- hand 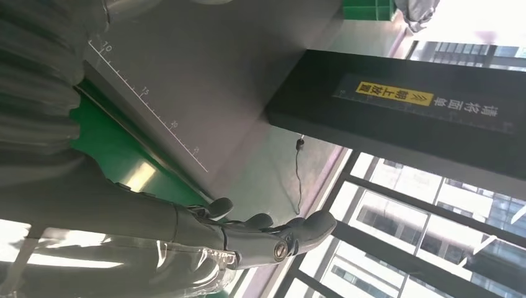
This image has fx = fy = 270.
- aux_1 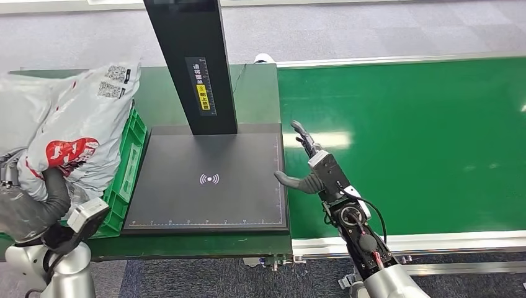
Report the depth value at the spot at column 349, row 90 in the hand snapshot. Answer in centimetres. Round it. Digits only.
38
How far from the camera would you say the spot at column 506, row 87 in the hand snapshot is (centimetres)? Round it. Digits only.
30
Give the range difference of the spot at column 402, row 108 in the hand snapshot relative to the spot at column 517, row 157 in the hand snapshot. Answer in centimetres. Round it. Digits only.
8
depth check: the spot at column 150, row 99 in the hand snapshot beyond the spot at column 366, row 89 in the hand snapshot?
No
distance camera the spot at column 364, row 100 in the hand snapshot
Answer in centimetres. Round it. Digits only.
36
